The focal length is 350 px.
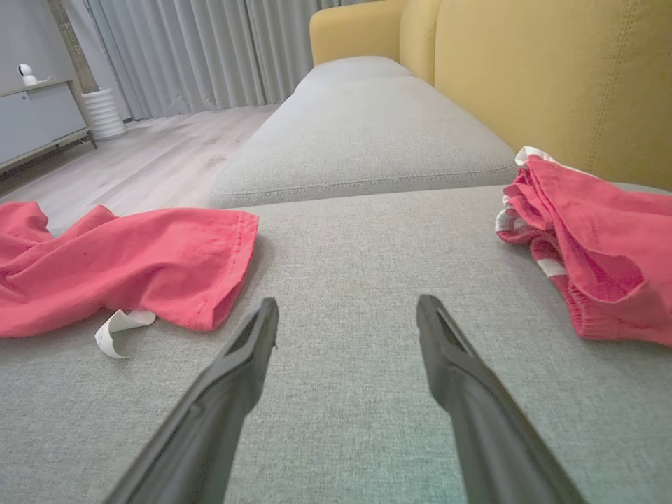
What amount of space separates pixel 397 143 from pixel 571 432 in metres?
0.533

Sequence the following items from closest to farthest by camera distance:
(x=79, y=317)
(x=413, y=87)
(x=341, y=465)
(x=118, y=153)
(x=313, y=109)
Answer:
(x=341, y=465)
(x=79, y=317)
(x=313, y=109)
(x=413, y=87)
(x=118, y=153)

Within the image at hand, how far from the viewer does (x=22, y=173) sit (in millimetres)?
2348

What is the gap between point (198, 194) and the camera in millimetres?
1565

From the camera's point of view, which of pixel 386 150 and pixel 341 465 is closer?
pixel 341 465

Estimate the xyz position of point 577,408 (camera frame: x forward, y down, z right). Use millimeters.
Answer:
(149, 72, 111)

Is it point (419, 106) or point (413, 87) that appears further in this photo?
point (413, 87)

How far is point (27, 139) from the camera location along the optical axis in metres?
2.120

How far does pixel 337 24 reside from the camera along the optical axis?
2448mm

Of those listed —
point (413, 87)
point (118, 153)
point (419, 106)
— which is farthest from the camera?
point (118, 153)

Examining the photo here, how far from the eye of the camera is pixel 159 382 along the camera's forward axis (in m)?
0.184

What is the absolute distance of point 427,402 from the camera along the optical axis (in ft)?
0.521

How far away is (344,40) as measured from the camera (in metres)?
2.480

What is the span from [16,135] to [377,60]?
2.155m

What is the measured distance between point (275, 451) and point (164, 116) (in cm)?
420.0

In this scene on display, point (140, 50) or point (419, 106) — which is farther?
point (140, 50)

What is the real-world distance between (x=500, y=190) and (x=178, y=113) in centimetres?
397.0

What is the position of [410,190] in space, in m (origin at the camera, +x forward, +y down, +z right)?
(0.545, -0.096, 0.116)

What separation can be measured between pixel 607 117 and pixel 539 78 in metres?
0.153

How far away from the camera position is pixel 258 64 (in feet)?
11.111

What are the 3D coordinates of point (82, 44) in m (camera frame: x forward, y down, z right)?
(3.073, -1.804, -2.204)

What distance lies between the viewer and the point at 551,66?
523mm

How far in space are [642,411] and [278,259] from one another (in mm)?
235
